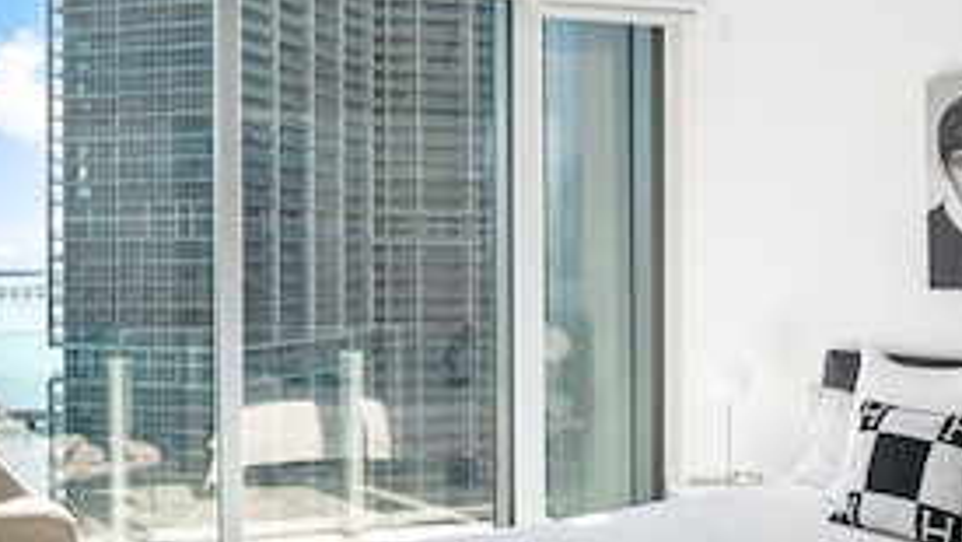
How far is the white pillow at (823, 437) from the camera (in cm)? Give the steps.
Edge pixels: (838, 388), (815, 489)
Actual span ~ 33.2 cm
Span in pixels = sqrt((838 - 815)**2 + (489 - 388)**2) = 104 px
Focal length ~ 1240 px
Distance from the camera = focal length * actual span / span in pixels = 1240 * 33.2 / 104 = 395.8 cm
